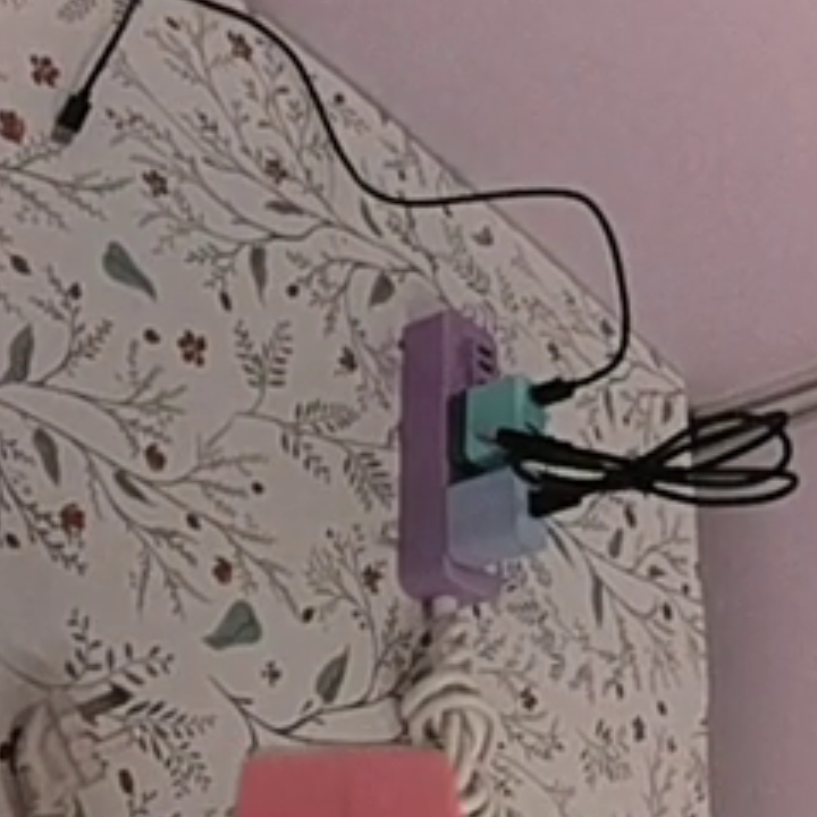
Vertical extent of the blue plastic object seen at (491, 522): 7.0 centimeters.
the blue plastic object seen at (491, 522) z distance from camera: 55.2 centimeters.
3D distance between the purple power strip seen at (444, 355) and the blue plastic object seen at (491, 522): 10.4 centimeters.
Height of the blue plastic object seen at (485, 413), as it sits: 7.8 centimeters.
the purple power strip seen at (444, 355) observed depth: 61.2 centimeters.
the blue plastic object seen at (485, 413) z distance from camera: 57.1 centimeters.
